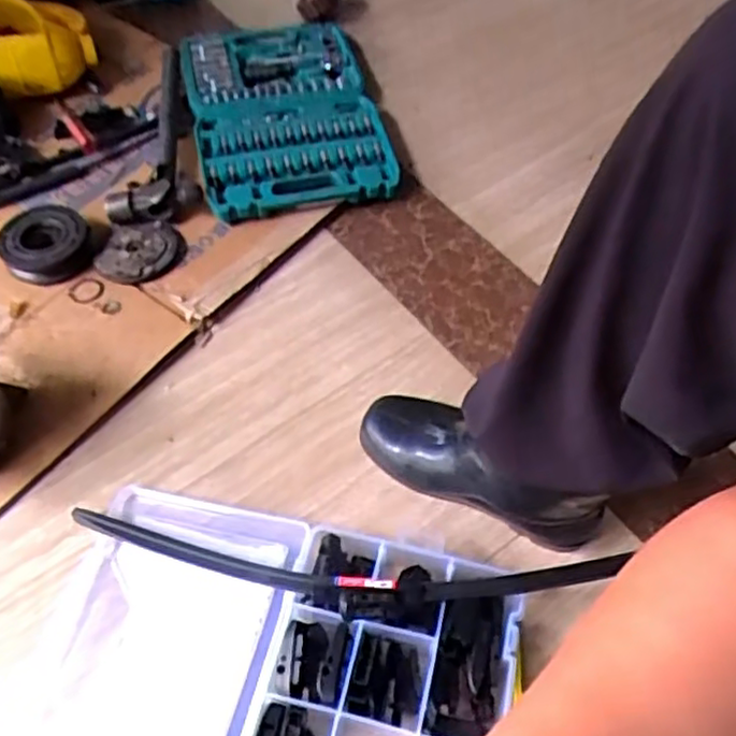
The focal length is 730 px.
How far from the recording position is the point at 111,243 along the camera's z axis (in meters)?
0.90

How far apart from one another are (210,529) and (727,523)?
50.2 cm

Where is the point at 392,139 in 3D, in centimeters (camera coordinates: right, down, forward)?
(3.5, -32.4, 103.7)

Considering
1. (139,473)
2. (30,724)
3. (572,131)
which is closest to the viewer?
(30,724)

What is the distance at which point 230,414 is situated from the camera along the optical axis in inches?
31.13

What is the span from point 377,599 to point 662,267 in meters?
0.35

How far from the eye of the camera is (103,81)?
1.04 metres

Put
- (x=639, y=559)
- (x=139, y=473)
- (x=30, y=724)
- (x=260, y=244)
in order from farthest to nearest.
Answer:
1. (x=260, y=244)
2. (x=139, y=473)
3. (x=30, y=724)
4. (x=639, y=559)

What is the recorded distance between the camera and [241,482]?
0.75m

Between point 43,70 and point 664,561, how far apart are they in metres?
0.99

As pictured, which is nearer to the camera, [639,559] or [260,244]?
[639,559]

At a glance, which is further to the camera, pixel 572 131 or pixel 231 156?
pixel 572 131

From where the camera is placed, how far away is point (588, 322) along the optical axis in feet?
1.47

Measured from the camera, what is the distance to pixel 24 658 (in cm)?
65.6

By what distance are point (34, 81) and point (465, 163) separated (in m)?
0.60

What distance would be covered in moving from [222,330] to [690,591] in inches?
24.73

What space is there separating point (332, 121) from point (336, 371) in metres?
0.36

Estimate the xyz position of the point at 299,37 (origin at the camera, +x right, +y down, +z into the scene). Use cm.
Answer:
(-10.0, -47.9, 106.1)

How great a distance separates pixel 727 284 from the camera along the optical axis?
14.23 inches

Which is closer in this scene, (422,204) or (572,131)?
(422,204)

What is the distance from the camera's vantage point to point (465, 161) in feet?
3.39

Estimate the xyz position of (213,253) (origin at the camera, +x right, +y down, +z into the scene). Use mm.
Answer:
(-187, -139, 882)

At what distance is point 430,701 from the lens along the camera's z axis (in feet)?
1.95
